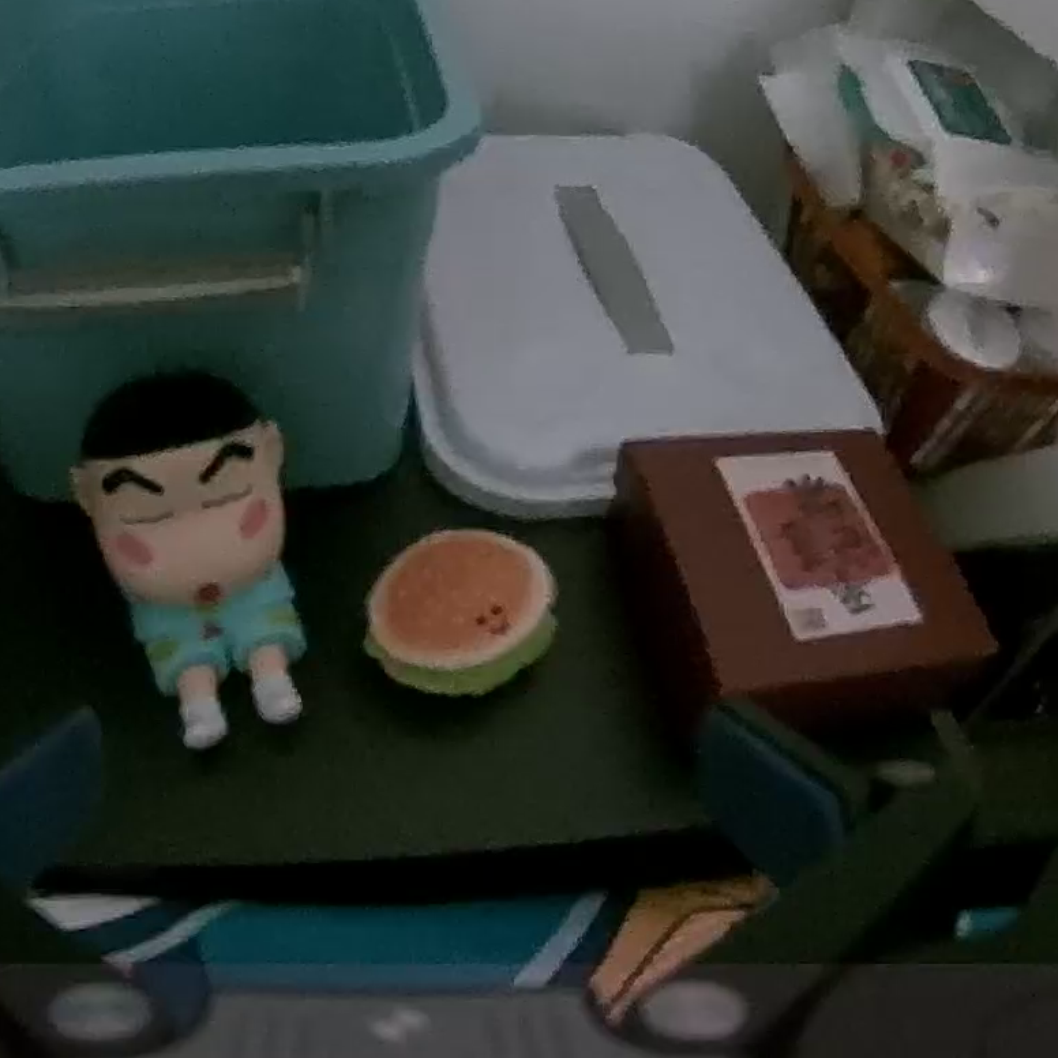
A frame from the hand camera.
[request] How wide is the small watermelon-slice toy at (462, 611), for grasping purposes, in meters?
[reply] About 0.058 meters.
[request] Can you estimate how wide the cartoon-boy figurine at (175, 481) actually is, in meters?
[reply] About 0.051 meters.
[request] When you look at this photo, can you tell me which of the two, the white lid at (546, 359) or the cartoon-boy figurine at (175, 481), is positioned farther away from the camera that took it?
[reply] The white lid.
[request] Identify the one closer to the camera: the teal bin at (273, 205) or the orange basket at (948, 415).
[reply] The teal bin.
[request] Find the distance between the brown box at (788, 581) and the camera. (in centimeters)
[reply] About 30.1 centimeters.
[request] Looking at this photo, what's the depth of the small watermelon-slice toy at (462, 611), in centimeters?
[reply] About 30.5 centimeters.
